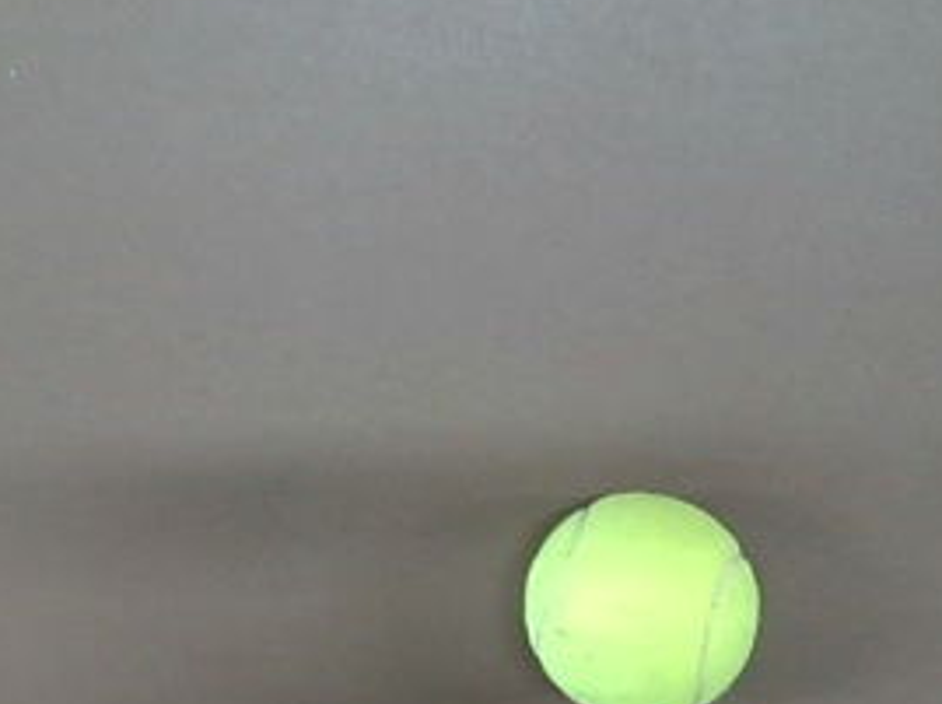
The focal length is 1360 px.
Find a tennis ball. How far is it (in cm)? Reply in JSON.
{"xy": [642, 607], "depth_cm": 37.1}
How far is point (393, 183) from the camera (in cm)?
39.7
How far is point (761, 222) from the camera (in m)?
0.394
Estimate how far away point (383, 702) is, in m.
0.436
